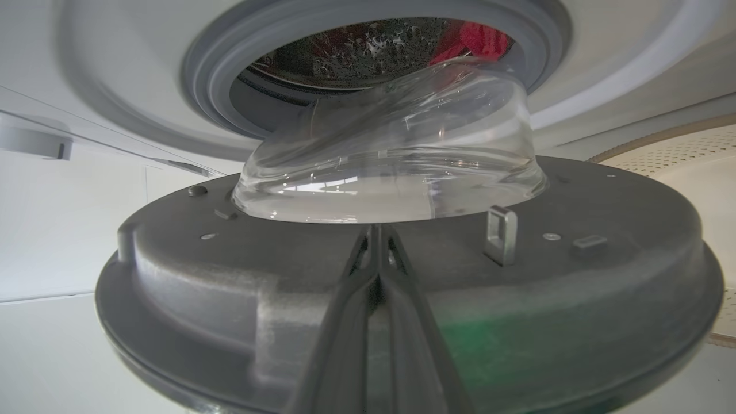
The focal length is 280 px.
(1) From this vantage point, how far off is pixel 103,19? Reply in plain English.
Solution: The camera is 12.6 centimetres from pixel 103,19.
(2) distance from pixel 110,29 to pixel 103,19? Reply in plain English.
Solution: Estimated: 0.8 centimetres.
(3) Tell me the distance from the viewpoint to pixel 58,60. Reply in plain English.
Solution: Roughly 14.8 centimetres.
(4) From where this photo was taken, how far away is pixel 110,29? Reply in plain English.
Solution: 13.3 centimetres or so.
